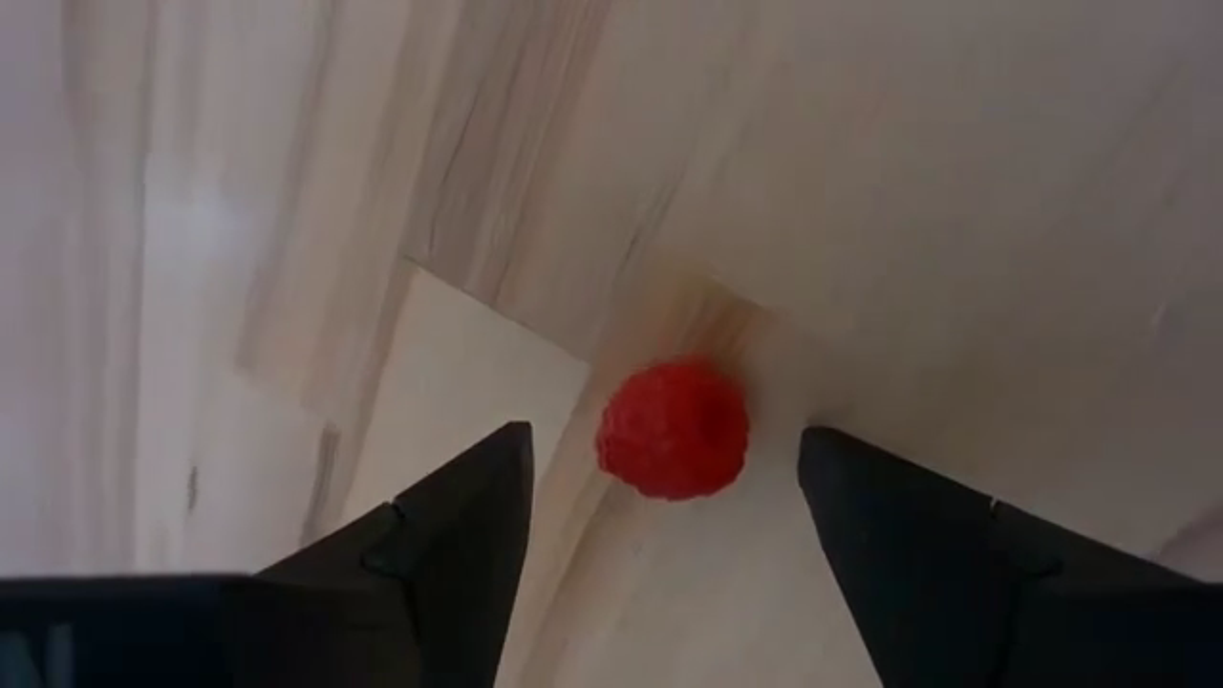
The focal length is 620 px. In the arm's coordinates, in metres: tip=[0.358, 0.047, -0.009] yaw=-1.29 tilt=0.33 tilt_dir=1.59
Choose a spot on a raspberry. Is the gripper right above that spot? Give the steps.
Raspberry: at (671, 429)
Going straight down, the gripper lands at: (673, 458)
Offset right in the image: about 0.002 m
Offset up in the image: about 0.010 m
Image right, in the arm's axes = (cos(yaw), sin(yaw)) = (cos(-1.29), sin(-1.29)) = (0.277, -0.961)
Image up, in the arm's axes = (-sin(yaw), cos(yaw)) = (0.961, 0.277)
Move = offset right * image right + offset up * image up = 0.002 * (0.277, -0.961) + 0.010 * (0.961, 0.277) = (0.010, 0.001) m
Goal = tip + move = (0.358, 0.047) + (0.010, 0.001) = (0.368, 0.048) m
Length of the move = sqrt(0.010^2 + 0.001^2) = 0.010 m
Lined up (within 0.02 m)? 0.010 < 0.02, so yes
